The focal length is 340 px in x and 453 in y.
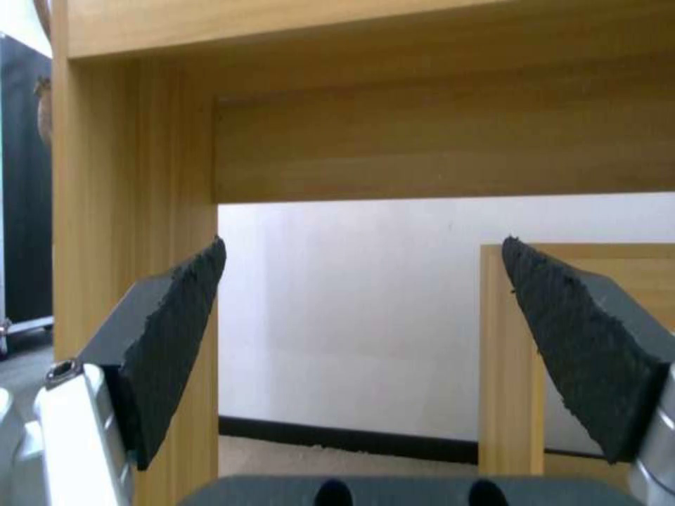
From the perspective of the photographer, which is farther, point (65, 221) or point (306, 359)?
point (306, 359)

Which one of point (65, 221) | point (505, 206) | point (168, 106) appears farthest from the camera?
point (505, 206)

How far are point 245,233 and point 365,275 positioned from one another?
39.8 centimetres

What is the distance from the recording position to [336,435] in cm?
104.8

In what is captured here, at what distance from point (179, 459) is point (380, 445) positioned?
1.842 feet

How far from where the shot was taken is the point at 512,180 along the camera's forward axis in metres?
0.66

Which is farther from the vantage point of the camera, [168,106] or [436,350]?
[436,350]

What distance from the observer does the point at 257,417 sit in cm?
110.6

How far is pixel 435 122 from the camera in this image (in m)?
0.68

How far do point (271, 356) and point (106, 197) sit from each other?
66.4 centimetres

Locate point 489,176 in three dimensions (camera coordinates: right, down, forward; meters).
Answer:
(0.296, -0.109, 0.669)

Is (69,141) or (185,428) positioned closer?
(69,141)

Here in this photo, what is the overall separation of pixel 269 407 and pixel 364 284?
42.8 centimetres

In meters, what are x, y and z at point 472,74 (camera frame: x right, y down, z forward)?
(0.254, -0.251, 0.646)

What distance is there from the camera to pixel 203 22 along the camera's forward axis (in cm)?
42.7

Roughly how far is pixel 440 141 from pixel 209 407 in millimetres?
687

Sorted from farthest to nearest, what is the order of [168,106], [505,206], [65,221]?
[505,206], [168,106], [65,221]

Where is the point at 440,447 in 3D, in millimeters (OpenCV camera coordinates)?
(296, 423, 983)

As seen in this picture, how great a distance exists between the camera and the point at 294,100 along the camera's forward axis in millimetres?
739

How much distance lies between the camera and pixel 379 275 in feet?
3.32

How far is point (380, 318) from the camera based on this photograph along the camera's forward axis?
1.01 meters

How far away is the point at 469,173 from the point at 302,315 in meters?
0.60

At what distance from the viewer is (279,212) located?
1.06 m
